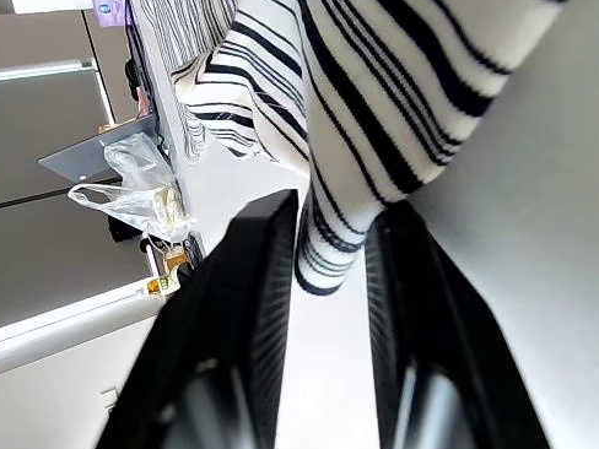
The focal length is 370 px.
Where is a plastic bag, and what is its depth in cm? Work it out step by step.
Pixel: (146, 200)
Endpoints: (125, 222), (156, 148)
Apparent size = sqrt((156 - 125)^2 + (222 - 148)^2) = 80 px
Physical size: about 18.8 cm
Depth = focal length * physical size / apparent size = 370 * 18.8 / 80 = 87.0 cm
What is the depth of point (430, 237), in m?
0.073
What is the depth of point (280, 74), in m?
0.127
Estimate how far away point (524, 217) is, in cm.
7.8
